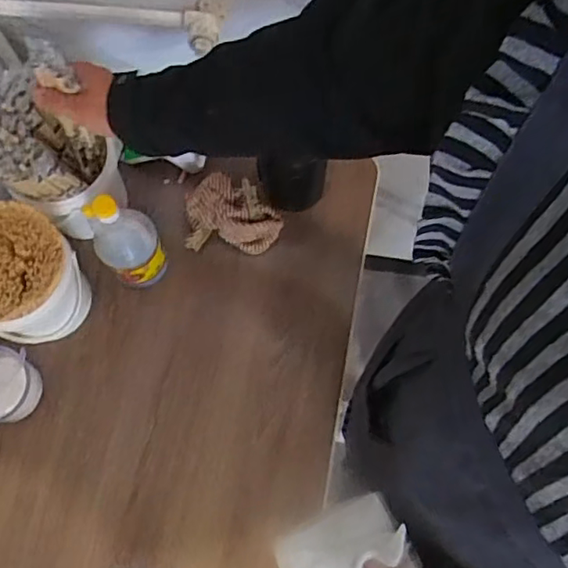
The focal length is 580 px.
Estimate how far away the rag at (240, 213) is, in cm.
93.8
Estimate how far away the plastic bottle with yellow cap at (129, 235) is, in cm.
82.9
